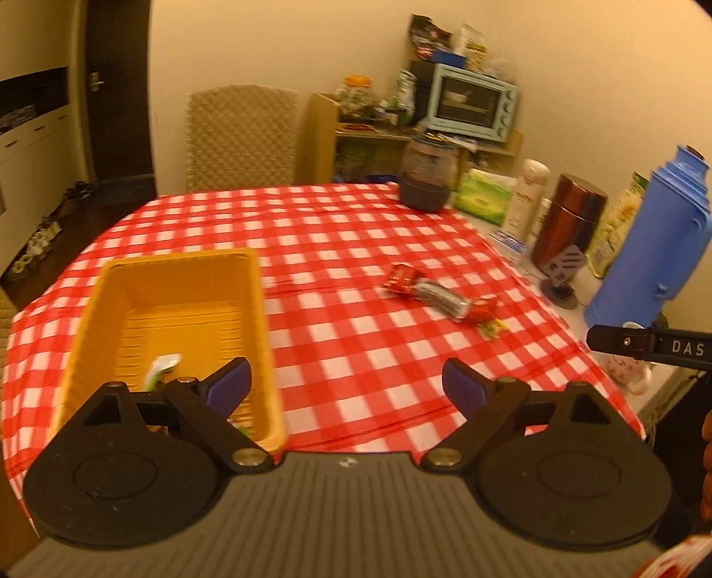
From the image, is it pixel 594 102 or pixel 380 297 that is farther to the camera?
pixel 594 102

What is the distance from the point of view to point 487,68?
1.18 meters

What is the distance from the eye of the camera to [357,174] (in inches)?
61.20

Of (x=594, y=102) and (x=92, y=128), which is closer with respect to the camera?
(x=594, y=102)

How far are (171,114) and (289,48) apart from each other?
0.59 metres

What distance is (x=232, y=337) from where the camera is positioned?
1.228 feet

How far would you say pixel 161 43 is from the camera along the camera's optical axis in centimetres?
96.7

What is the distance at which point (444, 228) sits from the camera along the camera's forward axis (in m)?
0.67

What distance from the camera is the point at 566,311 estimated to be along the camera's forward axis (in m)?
0.49

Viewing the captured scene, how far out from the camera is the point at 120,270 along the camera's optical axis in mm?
355

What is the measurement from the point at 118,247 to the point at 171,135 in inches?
40.05

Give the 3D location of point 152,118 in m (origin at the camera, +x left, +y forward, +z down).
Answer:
(0.857, 1.157, -0.717)

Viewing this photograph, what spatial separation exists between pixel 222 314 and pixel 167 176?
126.5 centimetres

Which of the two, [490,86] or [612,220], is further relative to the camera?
[490,86]

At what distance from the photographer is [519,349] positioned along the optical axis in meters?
0.41

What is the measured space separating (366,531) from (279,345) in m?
0.35

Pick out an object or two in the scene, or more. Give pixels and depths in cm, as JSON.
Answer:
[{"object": "green packet", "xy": [163, 369], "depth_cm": 29.0}, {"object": "red snack pack", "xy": [403, 278], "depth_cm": 46.7}, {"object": "rectangular yellow plastic basket", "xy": [177, 276], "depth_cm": 38.5}, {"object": "red-and-white checked cloth", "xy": [356, 231], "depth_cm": 60.8}]

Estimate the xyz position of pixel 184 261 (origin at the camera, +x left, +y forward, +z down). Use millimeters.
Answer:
(204, 382, -24)
